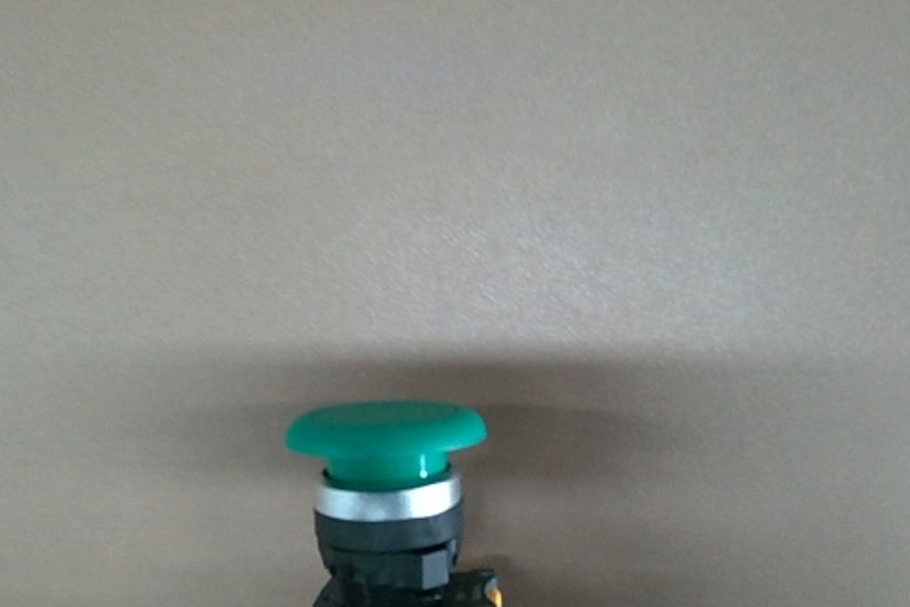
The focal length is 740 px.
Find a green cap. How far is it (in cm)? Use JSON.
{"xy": [375, 443], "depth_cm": 13.6}
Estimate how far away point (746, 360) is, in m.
0.165
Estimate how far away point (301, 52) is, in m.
0.169
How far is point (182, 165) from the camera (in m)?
0.174
